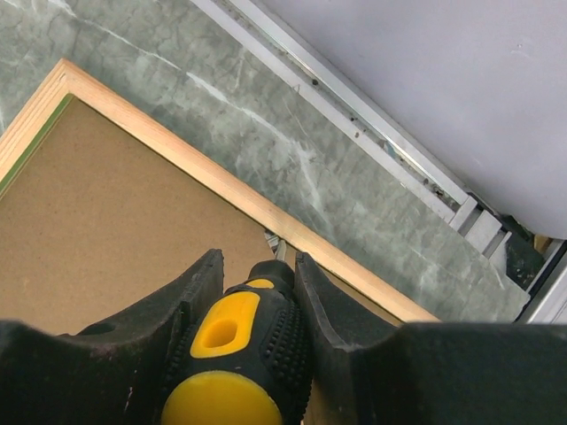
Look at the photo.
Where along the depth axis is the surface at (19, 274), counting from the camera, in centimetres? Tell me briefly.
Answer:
The surface at (19, 274) lies at roughly 23.2 cm from the camera.
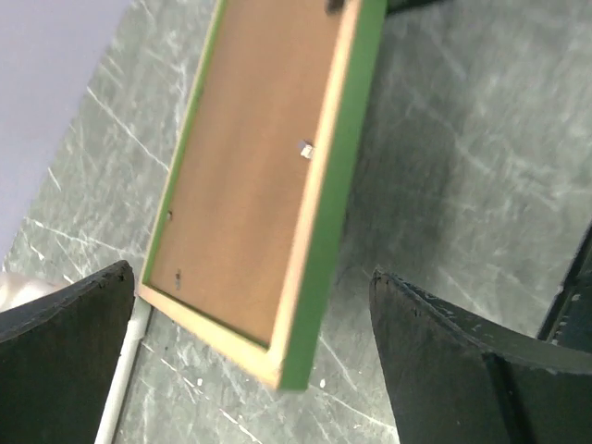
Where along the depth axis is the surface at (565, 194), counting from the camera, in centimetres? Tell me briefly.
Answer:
The surface at (565, 194) lies at roughly 33.8 cm from the camera.
